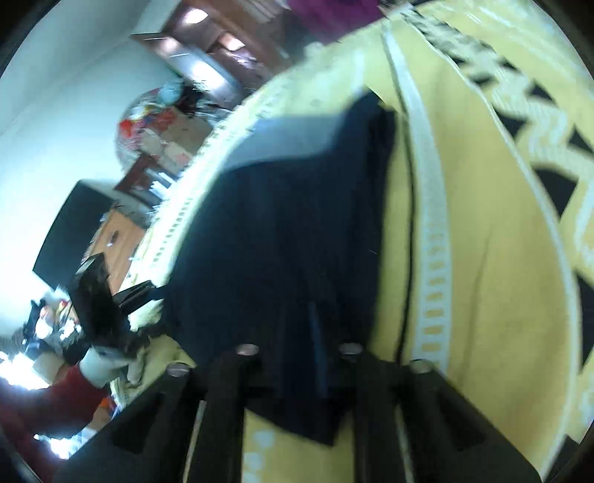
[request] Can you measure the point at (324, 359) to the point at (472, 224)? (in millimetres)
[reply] 100 millimetres.
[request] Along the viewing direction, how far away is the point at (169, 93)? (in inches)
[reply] 61.7 inches.
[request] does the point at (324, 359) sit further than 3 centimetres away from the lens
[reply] Yep.
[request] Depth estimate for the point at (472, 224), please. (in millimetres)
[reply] 94 millimetres.
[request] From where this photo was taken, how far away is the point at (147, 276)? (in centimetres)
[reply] 48.1 centimetres.
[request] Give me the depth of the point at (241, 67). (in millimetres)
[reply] 1957 millimetres.
